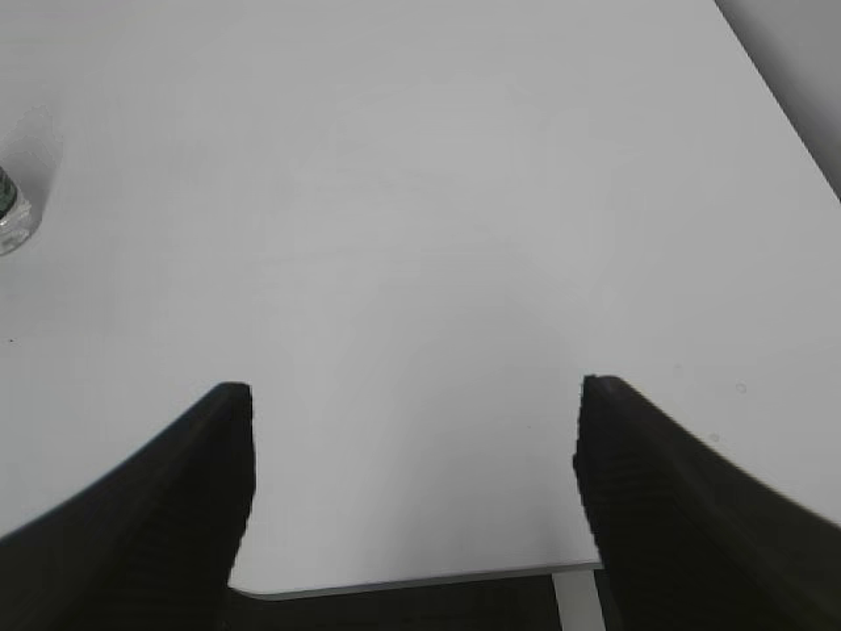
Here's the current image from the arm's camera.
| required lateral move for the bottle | left |
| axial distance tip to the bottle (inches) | 12.8 |
